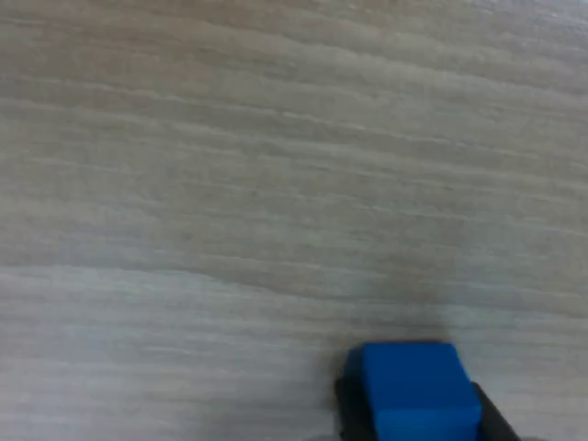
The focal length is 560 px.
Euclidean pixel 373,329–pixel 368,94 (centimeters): 6.4
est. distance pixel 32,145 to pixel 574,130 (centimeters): 12.5
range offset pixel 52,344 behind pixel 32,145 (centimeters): 2.1
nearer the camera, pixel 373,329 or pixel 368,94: pixel 368,94
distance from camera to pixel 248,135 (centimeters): 12.8
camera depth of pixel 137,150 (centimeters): 12.7
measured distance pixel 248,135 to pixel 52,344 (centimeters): 7.5
